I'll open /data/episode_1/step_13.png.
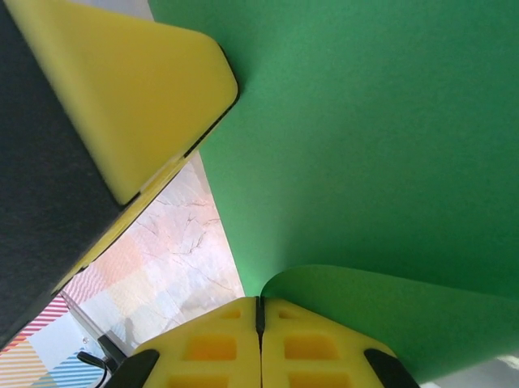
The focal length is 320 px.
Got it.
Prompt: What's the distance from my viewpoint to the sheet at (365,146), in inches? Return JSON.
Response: {"estimate_in": 2.5}

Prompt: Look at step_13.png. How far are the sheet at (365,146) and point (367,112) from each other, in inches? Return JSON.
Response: {"estimate_in": 0.3}

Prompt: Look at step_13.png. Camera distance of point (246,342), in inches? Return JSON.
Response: {"estimate_in": 2.6}

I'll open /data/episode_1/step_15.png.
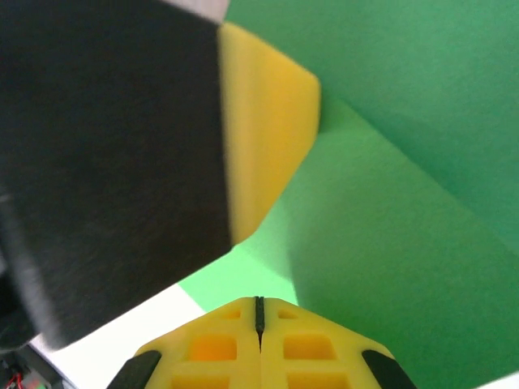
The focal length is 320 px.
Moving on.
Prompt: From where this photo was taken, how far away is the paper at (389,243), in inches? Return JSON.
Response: {"estimate_in": 3.2}

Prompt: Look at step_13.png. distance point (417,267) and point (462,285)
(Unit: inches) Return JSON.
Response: {"estimate_in": 0.3}

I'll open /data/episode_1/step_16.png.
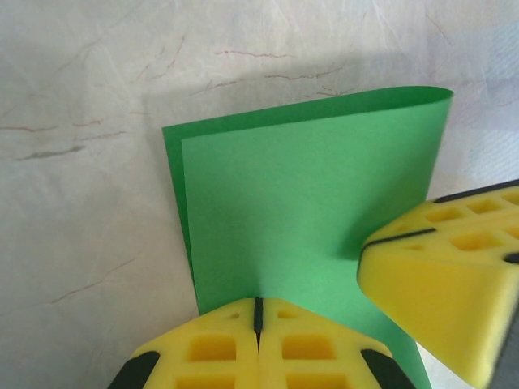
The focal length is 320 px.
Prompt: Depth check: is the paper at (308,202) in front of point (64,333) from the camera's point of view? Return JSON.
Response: {"estimate": false}

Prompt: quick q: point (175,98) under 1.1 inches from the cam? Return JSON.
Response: {"estimate": false}

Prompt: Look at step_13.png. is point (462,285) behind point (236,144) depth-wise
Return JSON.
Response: {"estimate": false}

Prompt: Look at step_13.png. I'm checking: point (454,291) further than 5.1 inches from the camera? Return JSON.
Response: {"estimate": false}

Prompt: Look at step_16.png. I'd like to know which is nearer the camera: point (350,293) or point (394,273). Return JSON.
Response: {"estimate": "point (394,273)"}

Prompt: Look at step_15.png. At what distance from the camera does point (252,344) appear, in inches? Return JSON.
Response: {"estimate_in": 2.6}

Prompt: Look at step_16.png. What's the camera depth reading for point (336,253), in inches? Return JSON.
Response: {"estimate_in": 4.2}

